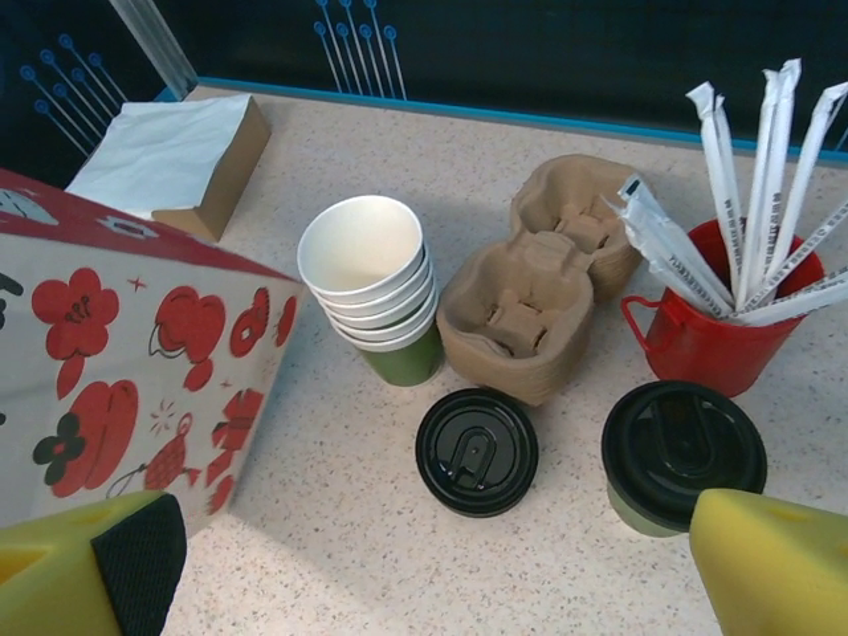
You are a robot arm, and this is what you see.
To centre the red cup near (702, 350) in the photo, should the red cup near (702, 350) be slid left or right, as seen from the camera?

left

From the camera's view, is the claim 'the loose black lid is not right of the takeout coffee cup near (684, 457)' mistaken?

no

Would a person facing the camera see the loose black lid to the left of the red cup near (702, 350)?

no

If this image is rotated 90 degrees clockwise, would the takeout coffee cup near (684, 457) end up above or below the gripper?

below

